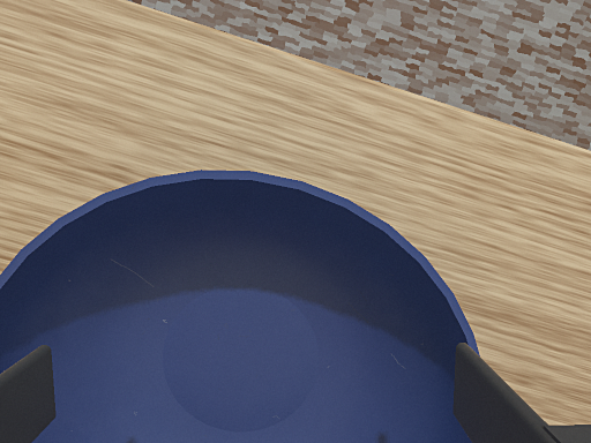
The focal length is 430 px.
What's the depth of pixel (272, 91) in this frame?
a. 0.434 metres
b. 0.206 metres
b.
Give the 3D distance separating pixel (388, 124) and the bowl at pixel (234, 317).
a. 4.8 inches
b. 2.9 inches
a.
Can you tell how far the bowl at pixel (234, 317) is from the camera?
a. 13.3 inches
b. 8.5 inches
b.
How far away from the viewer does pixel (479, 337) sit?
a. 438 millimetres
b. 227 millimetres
b.
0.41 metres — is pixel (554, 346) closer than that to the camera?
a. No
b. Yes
b.
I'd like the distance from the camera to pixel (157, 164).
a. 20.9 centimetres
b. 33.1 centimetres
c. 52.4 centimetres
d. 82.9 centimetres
a.
